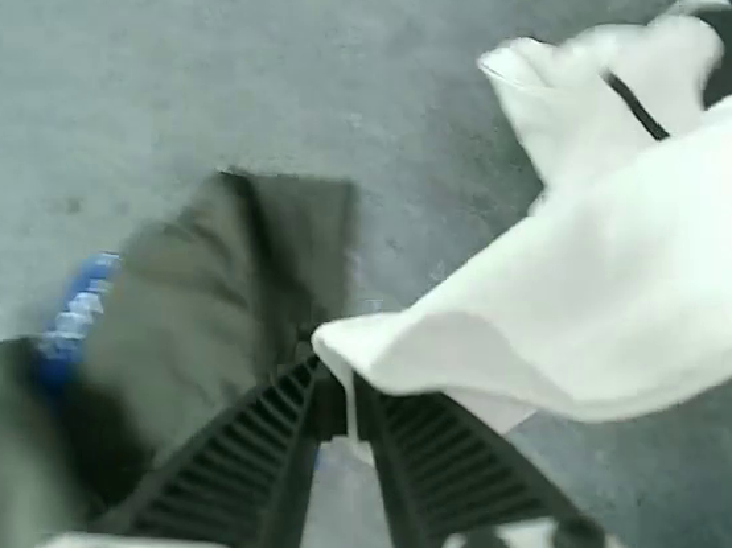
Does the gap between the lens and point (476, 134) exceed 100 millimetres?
Yes
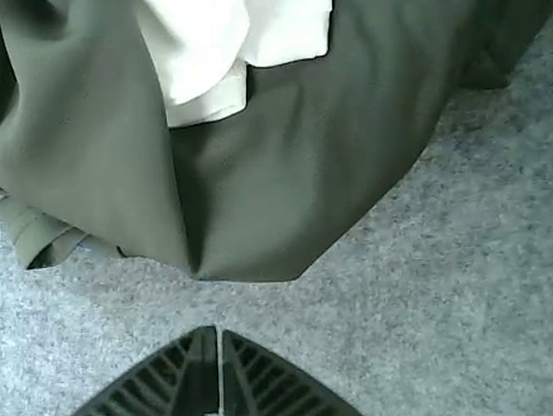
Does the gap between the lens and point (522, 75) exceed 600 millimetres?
No
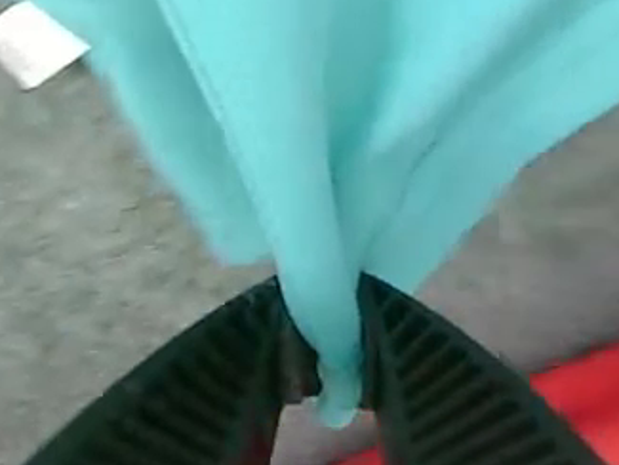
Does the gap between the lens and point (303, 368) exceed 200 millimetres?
No
